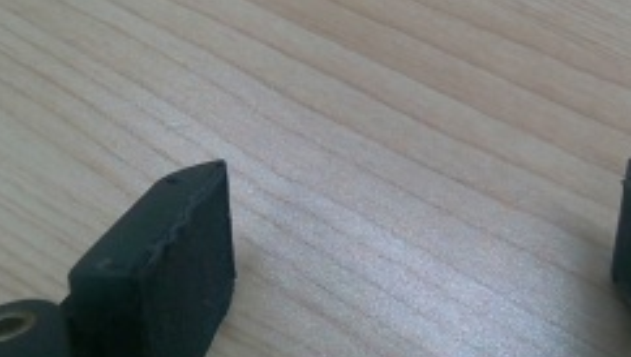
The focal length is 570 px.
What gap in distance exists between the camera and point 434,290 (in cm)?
10.4

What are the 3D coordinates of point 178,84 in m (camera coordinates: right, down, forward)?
(-0.031, -0.021, 0.132)

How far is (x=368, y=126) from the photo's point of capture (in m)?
0.122

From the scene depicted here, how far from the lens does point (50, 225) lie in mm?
118

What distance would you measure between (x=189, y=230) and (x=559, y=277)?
68 millimetres

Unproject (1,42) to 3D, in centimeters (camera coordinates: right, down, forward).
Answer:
(-7.5, -3.3, 14.2)

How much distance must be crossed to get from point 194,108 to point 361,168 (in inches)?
1.57

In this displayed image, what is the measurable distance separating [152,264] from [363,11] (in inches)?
3.59

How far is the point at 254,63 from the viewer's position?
5.22 inches

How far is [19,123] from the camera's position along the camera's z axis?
13.1 cm

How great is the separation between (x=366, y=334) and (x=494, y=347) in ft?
0.075

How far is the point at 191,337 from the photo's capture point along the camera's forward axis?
0.257 feet

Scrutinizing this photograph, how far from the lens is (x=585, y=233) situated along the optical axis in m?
0.106

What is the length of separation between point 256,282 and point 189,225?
0.114 feet

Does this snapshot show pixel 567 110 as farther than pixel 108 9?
No

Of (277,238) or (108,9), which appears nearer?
(277,238)

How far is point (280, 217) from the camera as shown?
114 millimetres

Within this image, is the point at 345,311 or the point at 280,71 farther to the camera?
the point at 280,71

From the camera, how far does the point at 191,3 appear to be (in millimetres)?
143

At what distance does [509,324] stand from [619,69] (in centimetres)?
6.6

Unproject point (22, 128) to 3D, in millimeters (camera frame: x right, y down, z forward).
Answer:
(-63, -11, 130)
